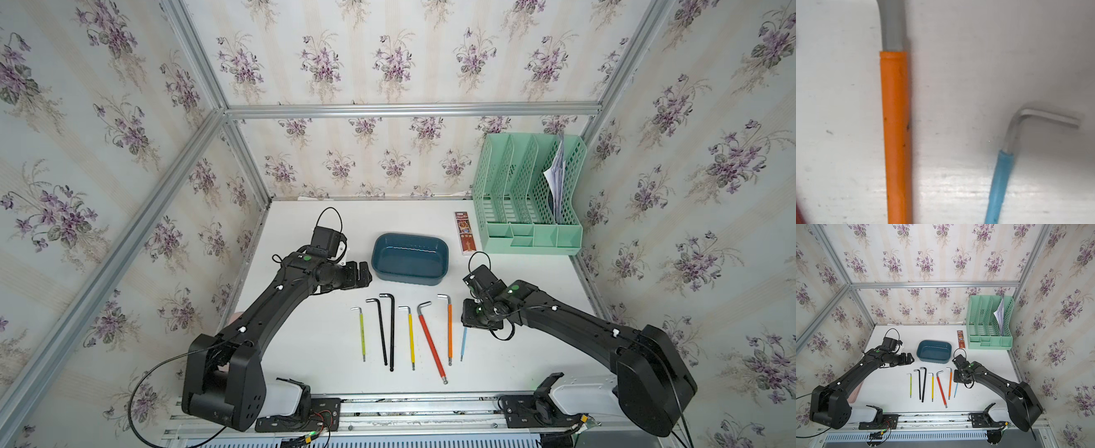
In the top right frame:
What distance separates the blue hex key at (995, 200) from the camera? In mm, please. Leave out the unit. 138
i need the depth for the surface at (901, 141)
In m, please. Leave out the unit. 0.140
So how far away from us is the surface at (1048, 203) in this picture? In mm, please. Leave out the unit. 135
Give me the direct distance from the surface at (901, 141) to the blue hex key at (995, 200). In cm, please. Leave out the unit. 5.1
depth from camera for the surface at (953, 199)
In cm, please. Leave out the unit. 14.8
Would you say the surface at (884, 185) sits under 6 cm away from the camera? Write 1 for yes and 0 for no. 0
